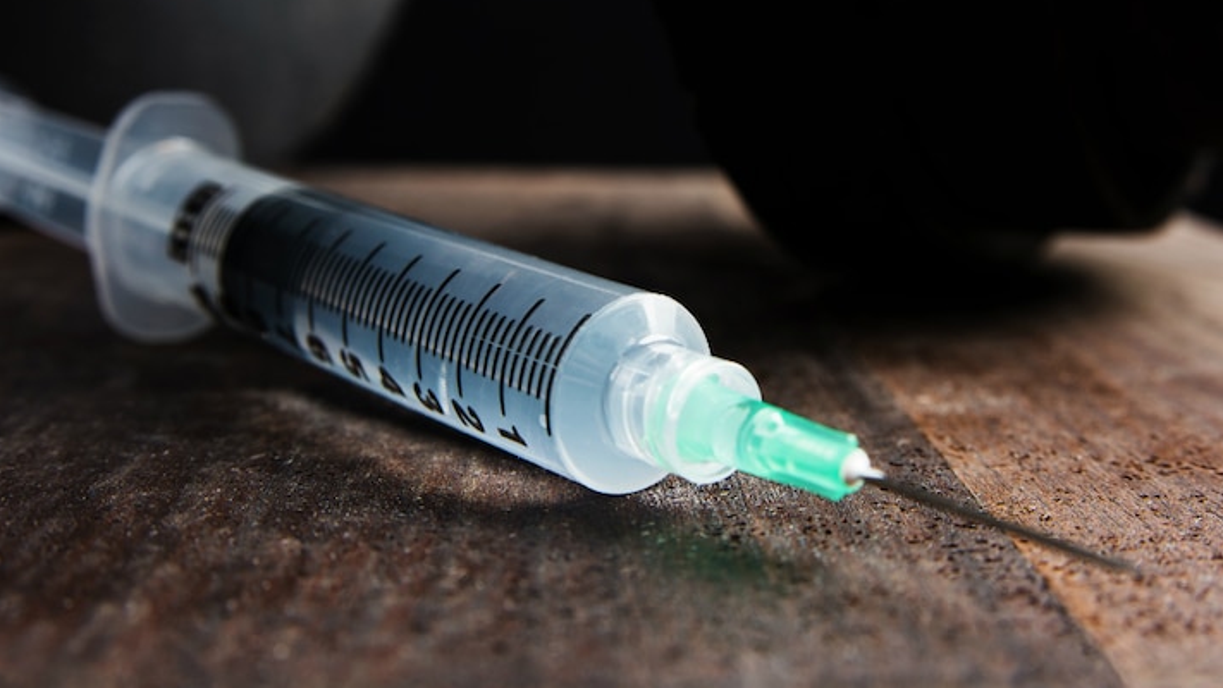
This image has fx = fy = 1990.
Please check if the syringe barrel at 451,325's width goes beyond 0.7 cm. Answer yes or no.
Yes.
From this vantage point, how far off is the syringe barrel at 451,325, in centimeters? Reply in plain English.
Along the camera's viewing axis, the syringe barrel at 451,325 is 19.1 cm out.
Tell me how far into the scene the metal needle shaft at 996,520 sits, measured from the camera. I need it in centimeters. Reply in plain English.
Looking through the camera, the metal needle shaft at 996,520 is about 16.9 cm away.
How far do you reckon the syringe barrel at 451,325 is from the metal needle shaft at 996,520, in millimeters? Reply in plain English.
The distance from the syringe barrel at 451,325 to the metal needle shaft at 996,520 is 56 mm.
